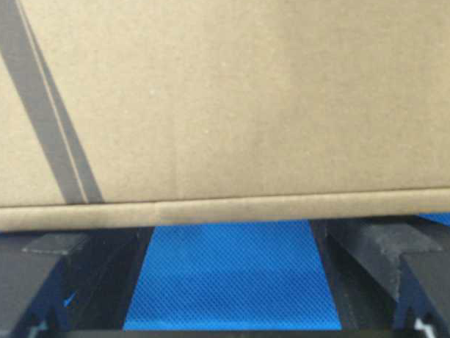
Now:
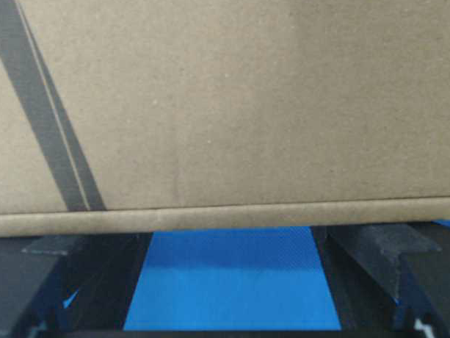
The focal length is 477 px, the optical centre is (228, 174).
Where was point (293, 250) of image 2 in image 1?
[299, 291]
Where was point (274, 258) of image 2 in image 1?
[275, 300]
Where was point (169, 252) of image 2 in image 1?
[138, 292]
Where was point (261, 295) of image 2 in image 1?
out of view
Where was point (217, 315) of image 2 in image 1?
out of view
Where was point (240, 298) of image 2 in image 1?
out of view
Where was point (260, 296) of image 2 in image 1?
out of view
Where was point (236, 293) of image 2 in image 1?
out of view
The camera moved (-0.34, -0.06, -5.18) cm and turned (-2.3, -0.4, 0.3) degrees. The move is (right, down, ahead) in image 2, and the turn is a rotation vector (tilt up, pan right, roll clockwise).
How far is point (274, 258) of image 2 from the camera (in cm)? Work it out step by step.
Same point in image 1: (275, 300)
Lens distortion: small
Without the rotation = (275, 300) rotated by (2.3, 0.4, -0.3) degrees = (278, 280)
Parallax in y = 280 − 258 = 22 px
Pixels from centre = 280 − 174 = 106 px
Depth = (focal length × move down − pixels from centre × move ahead) ÷ parallax = (477 × (-0.06) − 106 × (-5.18)) ÷ 22 = (-28.62 − (-549.08)) ÷ 22 = 520.46 ÷ 22 = 23.7 cm
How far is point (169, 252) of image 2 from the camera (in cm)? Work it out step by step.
Same point in image 1: (138, 292)
Lens distortion: small
Without the rotation = (138, 292) rotated by (2.3, 0.4, -0.3) degrees = (143, 272)
Parallax in x = 143 − 169 = -26 px
Pixels from centre = 143 − 228 = -85 px
Depth = (focal length × move right − pixels from centre × move ahead) ÷ parallax = (477 × (-0.34) − (-85) × (-5.18)) ÷ (-26) = (-162.18 − 440.3) ÷ (-26) = -602.48 ÷ (-26) = 23.2 cm
